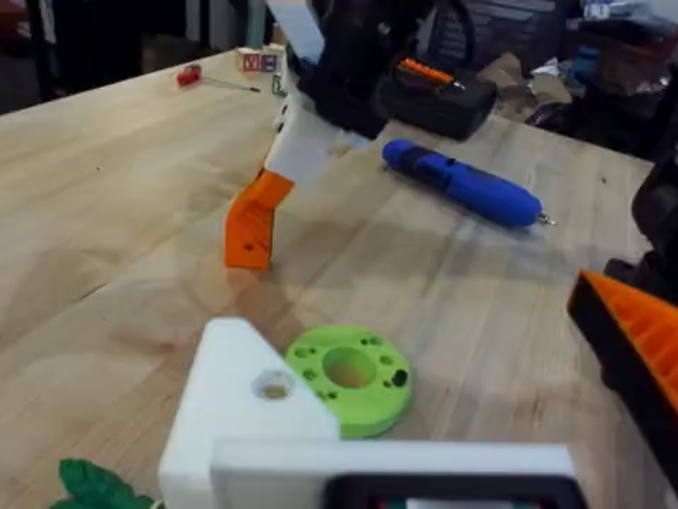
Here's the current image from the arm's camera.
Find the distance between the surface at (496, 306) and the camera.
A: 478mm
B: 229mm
A
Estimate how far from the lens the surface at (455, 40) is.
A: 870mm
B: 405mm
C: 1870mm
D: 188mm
C
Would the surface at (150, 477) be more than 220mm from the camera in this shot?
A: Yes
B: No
A
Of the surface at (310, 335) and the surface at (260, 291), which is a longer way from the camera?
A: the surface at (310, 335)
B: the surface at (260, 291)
B
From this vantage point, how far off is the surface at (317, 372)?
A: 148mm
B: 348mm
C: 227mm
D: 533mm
B
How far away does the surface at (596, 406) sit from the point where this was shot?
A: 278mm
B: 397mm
B
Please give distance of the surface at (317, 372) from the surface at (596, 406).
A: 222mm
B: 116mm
A
